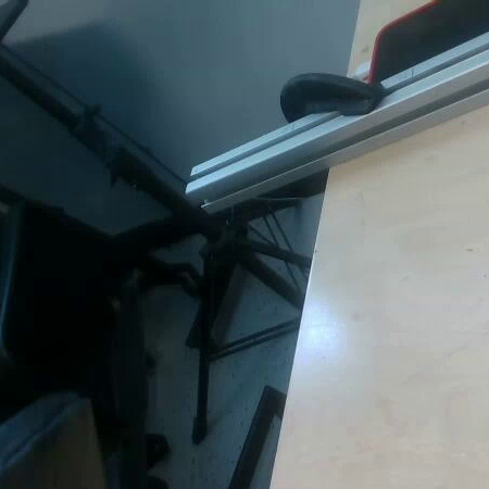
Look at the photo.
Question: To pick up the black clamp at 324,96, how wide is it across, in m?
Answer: 0.025 m

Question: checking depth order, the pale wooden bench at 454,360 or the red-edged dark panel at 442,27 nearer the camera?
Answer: the pale wooden bench

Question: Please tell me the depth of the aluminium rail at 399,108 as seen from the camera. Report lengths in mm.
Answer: 430 mm

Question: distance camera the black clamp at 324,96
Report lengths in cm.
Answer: 45.3 cm

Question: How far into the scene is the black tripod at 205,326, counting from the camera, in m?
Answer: 1.704 m

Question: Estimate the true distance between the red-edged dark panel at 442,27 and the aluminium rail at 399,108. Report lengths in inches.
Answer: 3.1 in

